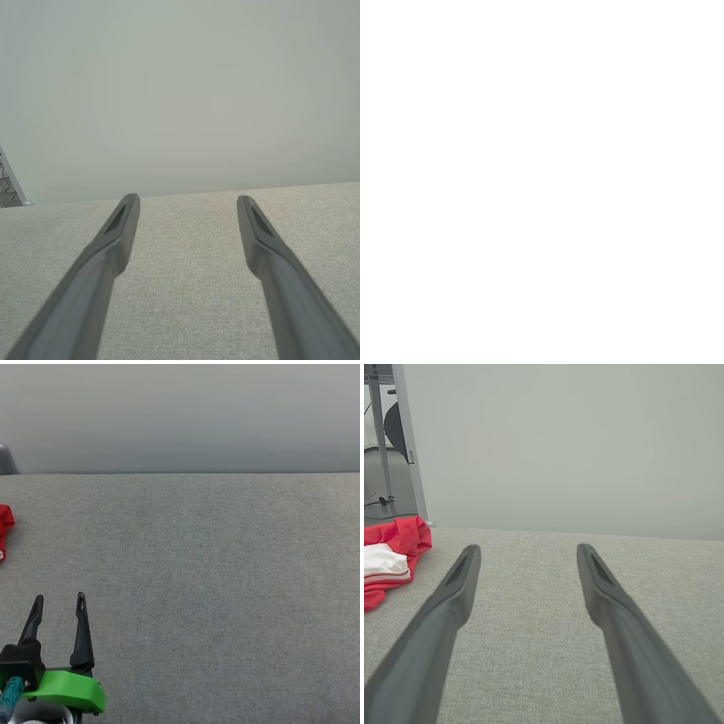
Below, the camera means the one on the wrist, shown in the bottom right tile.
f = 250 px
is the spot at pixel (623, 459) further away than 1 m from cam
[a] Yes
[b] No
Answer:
b
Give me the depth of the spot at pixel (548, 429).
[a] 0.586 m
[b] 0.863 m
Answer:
a
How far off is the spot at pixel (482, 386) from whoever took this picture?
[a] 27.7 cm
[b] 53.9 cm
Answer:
b
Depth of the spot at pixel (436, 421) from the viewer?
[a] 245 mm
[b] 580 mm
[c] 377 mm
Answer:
b
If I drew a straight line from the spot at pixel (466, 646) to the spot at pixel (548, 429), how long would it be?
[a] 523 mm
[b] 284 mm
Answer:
a
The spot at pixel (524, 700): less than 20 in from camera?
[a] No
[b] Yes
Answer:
b
